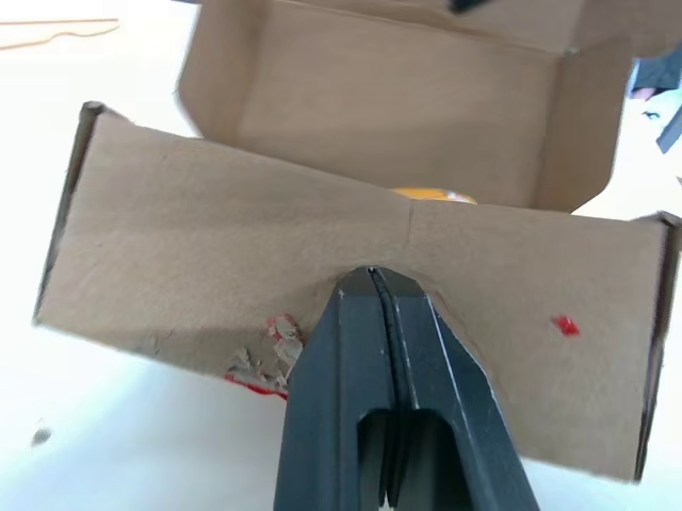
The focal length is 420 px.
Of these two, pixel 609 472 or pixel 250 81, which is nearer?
pixel 609 472

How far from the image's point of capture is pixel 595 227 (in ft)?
0.329

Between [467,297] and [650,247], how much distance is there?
0.145 feet

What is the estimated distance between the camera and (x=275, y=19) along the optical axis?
0.871ft

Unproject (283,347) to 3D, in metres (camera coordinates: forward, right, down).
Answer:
(0.101, -0.014, 0.022)

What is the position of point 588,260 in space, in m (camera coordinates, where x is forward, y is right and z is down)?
(0.099, 0.059, 0.001)

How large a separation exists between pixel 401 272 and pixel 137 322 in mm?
67

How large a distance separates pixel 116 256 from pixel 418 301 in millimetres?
77

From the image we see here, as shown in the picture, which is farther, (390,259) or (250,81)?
(250,81)

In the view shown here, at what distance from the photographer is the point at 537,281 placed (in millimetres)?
100

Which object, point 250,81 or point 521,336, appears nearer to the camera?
point 521,336

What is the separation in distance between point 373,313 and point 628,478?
75 mm

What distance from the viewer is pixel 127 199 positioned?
0.107 metres

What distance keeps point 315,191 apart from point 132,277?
5.1cm

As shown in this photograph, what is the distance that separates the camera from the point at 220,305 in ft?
0.339

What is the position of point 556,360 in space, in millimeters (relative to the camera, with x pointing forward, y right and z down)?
(96, 50, 24)

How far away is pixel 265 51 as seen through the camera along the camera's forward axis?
28.0cm

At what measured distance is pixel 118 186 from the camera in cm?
10.7

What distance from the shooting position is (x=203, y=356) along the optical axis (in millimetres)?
103

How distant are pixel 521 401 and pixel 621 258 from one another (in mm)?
41

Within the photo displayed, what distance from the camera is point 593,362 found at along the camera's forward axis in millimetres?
95
